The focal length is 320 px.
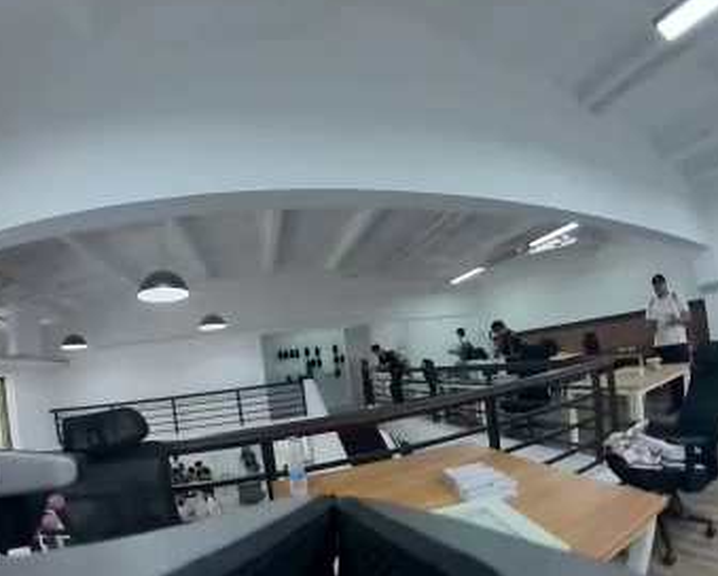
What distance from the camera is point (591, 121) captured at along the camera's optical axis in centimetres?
287.3

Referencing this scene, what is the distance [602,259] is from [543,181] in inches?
169.19

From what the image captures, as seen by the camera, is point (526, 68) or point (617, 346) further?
point (617, 346)

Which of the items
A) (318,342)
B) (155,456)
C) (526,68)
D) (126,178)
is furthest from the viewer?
(318,342)

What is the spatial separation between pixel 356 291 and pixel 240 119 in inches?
238.19

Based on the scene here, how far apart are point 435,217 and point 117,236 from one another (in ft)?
16.883

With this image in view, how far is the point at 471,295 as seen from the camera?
26.422ft

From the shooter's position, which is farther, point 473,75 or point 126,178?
point 473,75

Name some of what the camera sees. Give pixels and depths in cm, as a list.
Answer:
- case [505,522]: 61.2 cm

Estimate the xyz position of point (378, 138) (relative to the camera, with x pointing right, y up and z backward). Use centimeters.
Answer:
(11.9, 90.6, -189.9)

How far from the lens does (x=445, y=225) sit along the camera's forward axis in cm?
563.7

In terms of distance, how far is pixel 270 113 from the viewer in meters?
1.736

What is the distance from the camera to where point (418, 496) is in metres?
0.940

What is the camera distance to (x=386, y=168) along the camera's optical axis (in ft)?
6.068

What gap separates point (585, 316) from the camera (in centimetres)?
558.7

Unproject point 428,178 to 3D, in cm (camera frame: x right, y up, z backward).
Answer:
(42.2, 66.7, -192.6)

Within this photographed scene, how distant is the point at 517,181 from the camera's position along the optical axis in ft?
7.186

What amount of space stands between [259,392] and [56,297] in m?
4.759
